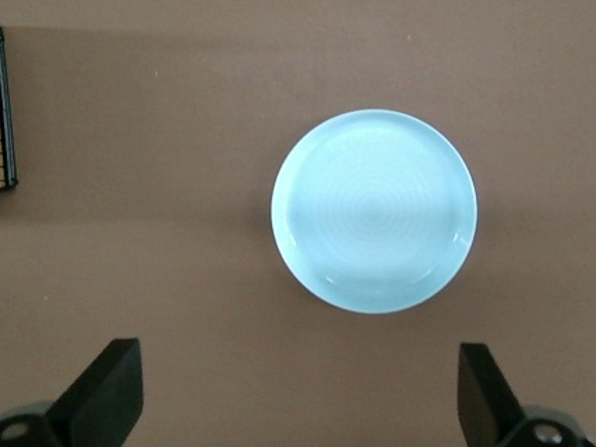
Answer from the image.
The camera sees the plate at a depth of 501 mm.
The span of the plate from edge to edge is 185 mm.
